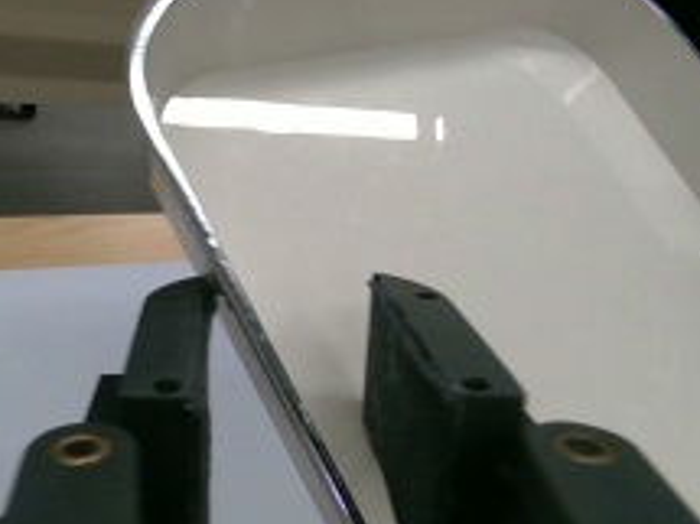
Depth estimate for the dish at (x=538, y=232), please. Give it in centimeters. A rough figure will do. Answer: 19 centimeters
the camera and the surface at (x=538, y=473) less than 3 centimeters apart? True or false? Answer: false
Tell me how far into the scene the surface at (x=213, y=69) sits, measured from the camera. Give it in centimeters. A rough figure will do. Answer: 17 centimeters
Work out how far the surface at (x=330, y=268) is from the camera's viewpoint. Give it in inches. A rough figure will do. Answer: 6 inches
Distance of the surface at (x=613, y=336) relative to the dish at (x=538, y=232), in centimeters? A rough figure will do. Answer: 3 centimeters
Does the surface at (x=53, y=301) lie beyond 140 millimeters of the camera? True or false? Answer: true
